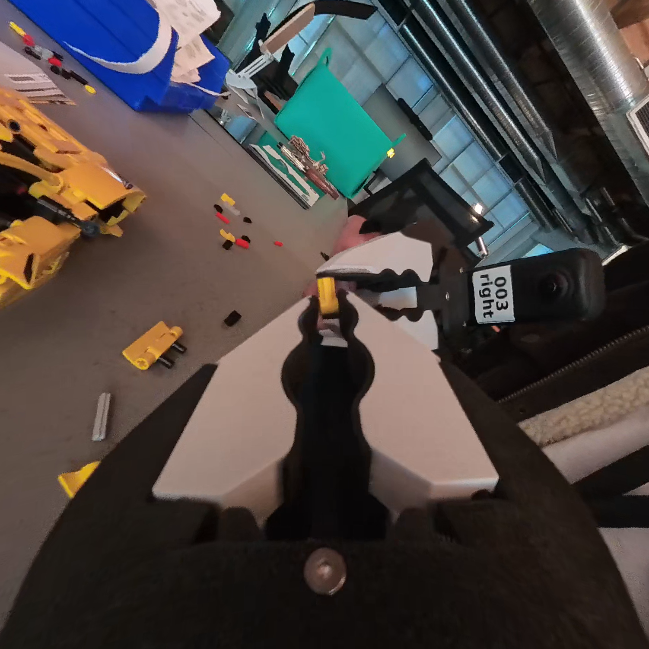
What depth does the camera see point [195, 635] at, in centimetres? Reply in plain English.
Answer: The depth of point [195, 635] is 4.4cm.
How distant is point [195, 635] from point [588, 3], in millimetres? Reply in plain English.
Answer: Measured in 3D, the distance from point [588, 3] to point [195, 635] is 4170mm.
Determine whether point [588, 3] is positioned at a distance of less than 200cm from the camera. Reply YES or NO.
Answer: NO
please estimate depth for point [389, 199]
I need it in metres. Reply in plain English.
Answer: Point [389, 199] is at a depth of 1.383m.
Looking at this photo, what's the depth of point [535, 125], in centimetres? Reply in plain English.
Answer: In camera coordinates, point [535, 125] has a depth of 456.5cm.
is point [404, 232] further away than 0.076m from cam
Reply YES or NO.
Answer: YES
